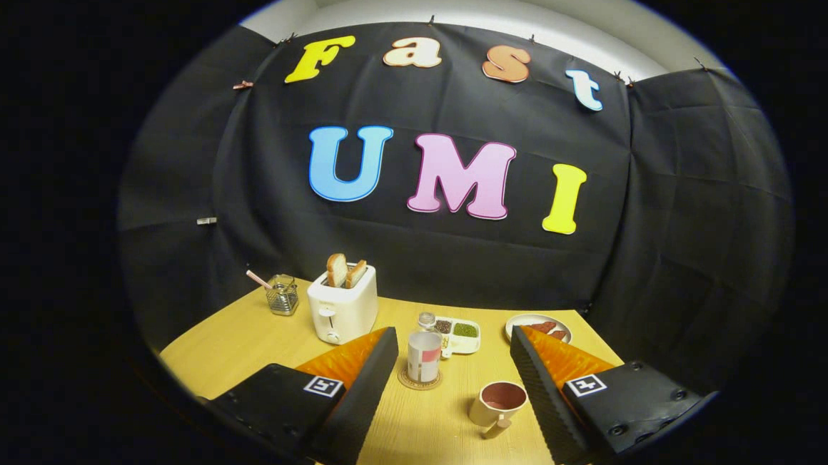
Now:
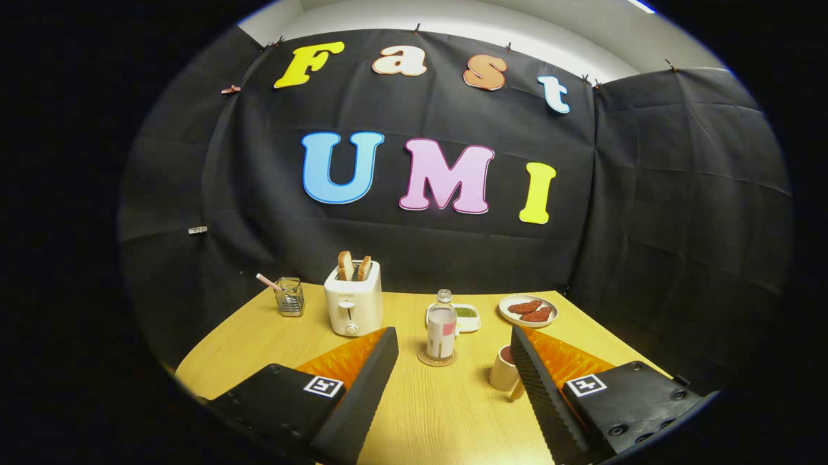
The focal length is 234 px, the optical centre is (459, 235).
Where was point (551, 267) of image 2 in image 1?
[573, 283]
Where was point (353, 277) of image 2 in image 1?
[342, 283]
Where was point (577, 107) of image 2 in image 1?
[611, 105]
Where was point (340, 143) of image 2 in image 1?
[347, 138]
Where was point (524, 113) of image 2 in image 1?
[551, 109]
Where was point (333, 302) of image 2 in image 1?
[315, 308]
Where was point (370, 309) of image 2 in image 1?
[353, 320]
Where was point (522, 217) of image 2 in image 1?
[545, 225]
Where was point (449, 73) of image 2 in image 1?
[466, 64]
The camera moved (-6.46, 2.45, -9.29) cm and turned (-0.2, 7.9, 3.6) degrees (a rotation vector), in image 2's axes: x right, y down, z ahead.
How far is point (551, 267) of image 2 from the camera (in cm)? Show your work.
Same point in image 1: (573, 283)
Lens distortion: too large to triangulate
Depth by eye ≈ 106.9 cm
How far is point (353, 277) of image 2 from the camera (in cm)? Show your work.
Same point in image 1: (342, 283)
Lens distortion: too large to triangulate
Depth by eye ≈ 55.6 cm
